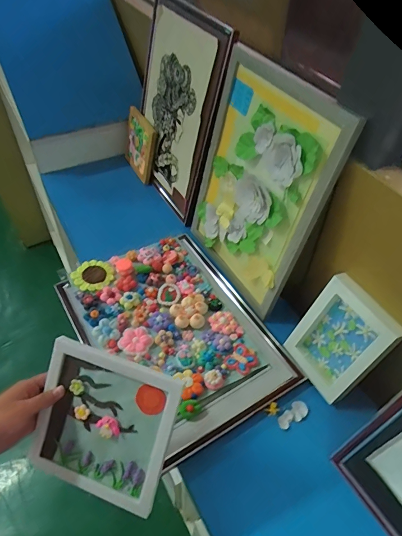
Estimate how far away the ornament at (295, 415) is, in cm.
63.5
